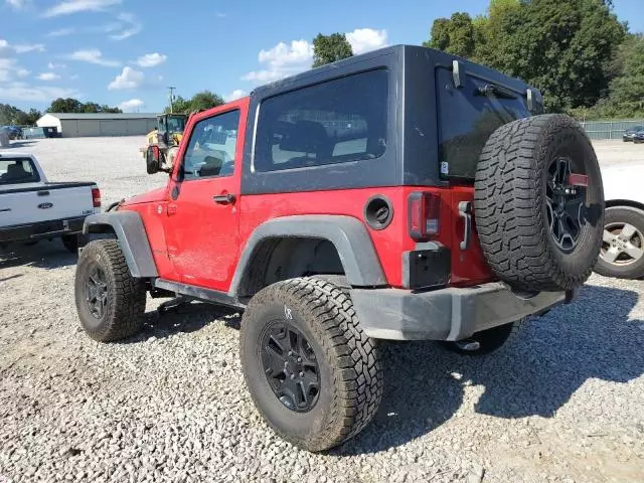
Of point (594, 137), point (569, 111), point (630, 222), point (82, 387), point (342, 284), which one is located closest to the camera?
point (342, 284)

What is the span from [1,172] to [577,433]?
30.1ft

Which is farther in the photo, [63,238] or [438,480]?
[63,238]

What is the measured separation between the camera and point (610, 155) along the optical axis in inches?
911

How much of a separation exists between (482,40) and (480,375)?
67636 millimetres

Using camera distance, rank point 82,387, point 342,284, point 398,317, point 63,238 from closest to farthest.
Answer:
point 398,317 → point 342,284 → point 82,387 → point 63,238

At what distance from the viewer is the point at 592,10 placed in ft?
170

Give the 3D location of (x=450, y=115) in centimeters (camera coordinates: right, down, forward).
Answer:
(66, -65, 265)

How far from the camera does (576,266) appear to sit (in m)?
2.72

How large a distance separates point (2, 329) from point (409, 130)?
454 cm

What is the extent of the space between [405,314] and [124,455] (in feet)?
5.67

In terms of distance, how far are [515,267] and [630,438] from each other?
127cm

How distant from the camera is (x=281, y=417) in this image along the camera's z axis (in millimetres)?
2848

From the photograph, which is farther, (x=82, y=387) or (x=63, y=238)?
(x=63, y=238)

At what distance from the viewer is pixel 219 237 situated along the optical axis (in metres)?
3.49

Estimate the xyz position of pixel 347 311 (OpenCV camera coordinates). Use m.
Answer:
(0.13, 0.36, 2.61)

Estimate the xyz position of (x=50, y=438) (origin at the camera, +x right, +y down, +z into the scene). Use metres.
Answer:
(-1.57, 1.14, 2.98)

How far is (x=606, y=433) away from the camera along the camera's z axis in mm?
2918

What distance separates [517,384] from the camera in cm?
352

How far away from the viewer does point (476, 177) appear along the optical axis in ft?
8.41

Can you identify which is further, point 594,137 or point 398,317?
point 594,137

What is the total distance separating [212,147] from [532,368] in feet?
9.34

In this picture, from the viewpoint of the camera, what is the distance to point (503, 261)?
8.36 feet
